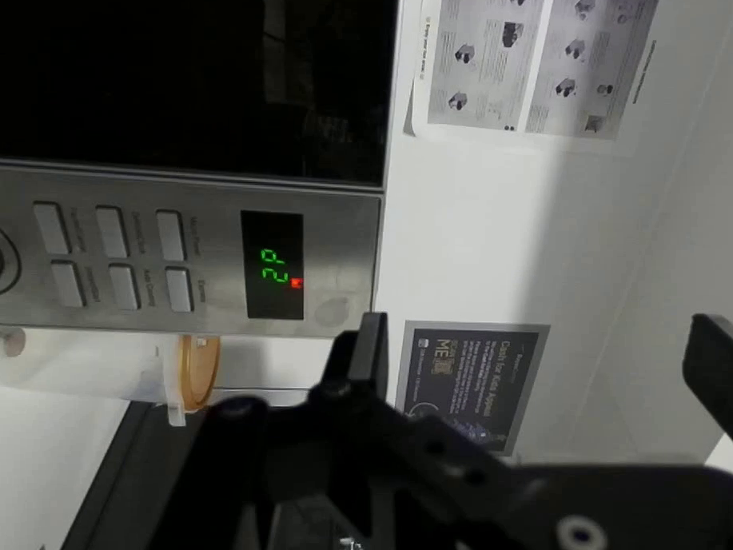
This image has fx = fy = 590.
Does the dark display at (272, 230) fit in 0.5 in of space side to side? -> No
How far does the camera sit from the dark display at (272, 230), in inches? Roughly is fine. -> Around 9 in.
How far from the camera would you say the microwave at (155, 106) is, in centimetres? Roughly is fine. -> Roughly 21 cm.
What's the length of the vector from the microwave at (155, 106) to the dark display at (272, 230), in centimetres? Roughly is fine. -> ~6 cm
